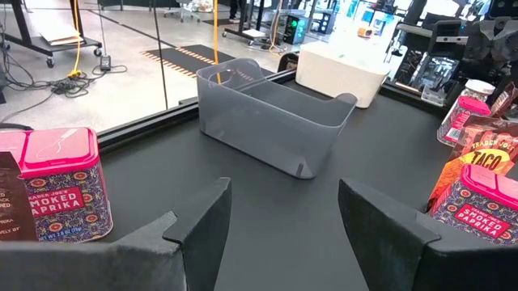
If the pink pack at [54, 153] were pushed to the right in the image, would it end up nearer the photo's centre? yes
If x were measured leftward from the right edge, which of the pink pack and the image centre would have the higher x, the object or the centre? the object
